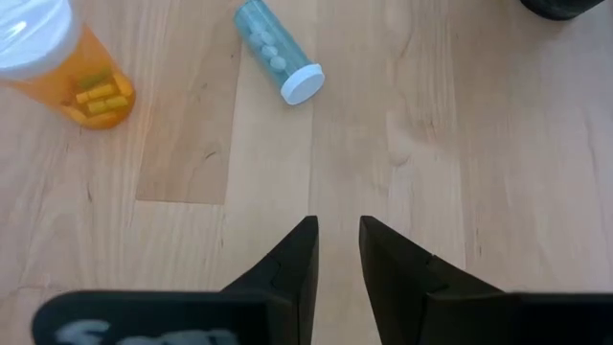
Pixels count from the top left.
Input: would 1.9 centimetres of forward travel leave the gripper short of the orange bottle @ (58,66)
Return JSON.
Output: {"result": true}
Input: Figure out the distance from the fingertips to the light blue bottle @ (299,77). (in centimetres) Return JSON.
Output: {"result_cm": 9.2}
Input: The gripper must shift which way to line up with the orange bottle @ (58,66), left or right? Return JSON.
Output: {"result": "left"}
